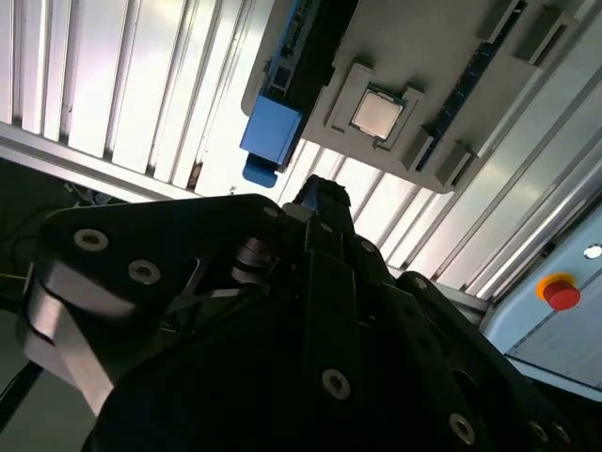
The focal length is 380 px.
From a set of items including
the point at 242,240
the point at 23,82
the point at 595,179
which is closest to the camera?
the point at 242,240

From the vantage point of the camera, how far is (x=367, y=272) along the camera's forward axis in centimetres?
11.3

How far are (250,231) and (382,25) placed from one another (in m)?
0.24

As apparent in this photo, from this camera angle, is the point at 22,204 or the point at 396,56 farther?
the point at 22,204

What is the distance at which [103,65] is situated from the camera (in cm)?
30.5

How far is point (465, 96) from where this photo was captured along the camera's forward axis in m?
0.28

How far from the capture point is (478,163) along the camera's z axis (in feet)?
1.13

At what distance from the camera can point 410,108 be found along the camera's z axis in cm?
30.2

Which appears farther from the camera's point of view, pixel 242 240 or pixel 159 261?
pixel 242 240

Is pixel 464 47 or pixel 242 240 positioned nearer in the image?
pixel 242 240

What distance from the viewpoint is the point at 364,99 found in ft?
0.99

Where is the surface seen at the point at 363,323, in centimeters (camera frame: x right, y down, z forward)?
(1.6, 2.5, 9.5)

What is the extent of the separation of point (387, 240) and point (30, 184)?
135.7cm

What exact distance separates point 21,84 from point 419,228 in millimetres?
388

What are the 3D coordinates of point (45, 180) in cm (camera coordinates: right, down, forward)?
(-87.0, -15.1, 126.7)

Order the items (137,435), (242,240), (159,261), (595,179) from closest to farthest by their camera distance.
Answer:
(137,435)
(159,261)
(242,240)
(595,179)

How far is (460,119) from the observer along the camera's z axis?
12.33 inches

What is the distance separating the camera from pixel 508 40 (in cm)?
27.7

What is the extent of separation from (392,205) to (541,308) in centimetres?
19.8

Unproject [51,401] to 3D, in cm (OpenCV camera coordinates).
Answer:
(-87.0, 62.2, 129.4)

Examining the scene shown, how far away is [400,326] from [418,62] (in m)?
0.26

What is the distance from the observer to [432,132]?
0.31 metres
